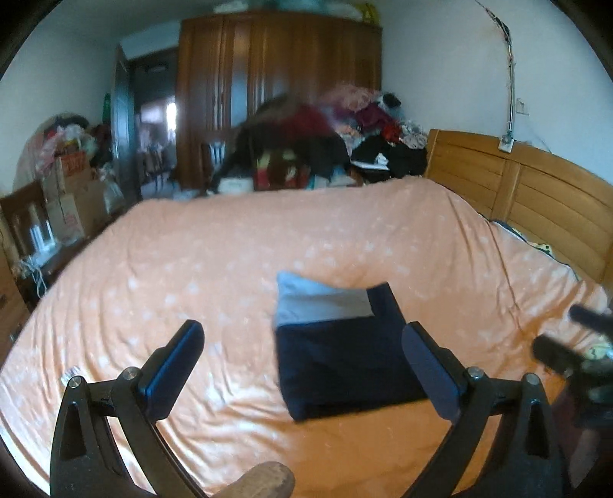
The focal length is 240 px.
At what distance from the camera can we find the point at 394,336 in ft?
1.593

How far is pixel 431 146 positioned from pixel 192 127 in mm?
2094

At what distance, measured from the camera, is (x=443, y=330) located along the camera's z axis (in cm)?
50.9

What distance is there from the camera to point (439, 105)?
123.8cm

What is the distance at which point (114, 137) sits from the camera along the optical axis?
1627mm

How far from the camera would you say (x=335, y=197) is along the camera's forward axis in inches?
51.73

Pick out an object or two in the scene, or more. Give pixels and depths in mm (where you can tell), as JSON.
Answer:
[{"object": "orange bed cover", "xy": [215, 261], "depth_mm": 755}, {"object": "folded garment", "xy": [345, 360]}, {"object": "brown wardrobe", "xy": [276, 77], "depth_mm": 1773}, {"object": "wooden headboard", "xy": [536, 192]}]

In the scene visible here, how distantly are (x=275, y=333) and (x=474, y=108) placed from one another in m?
1.611

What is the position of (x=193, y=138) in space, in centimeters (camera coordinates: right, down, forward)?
(-106.2, -112.8, 192.1)

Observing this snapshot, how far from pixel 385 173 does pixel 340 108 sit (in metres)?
0.653

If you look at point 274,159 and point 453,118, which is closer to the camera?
point 453,118

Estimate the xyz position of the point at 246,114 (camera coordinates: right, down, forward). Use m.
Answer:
(-0.540, -1.336, 1.924)

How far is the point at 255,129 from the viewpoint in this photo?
1.582m

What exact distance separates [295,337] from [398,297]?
0.327m

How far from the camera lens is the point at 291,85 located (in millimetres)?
1786

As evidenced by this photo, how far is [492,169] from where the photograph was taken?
92.9 centimetres

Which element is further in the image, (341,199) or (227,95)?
(227,95)

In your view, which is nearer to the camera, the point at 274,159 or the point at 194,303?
the point at 194,303
